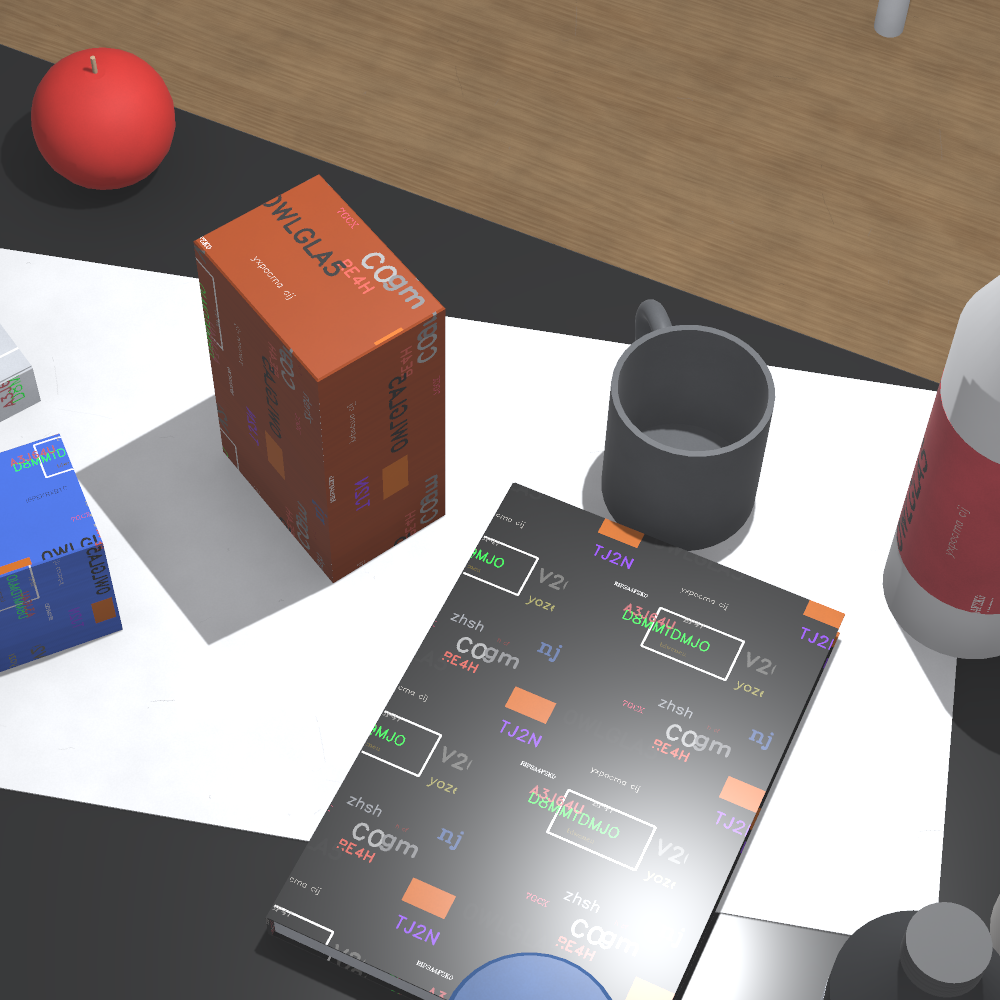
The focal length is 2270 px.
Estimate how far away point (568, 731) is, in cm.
99.6
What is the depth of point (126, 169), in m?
1.156
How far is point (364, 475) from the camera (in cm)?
100.4
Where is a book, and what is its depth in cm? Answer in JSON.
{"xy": [561, 763], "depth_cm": 98.7}
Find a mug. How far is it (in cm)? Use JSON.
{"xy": [688, 412], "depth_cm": 109.9}
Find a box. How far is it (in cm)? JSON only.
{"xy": [326, 374], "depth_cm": 92.8}
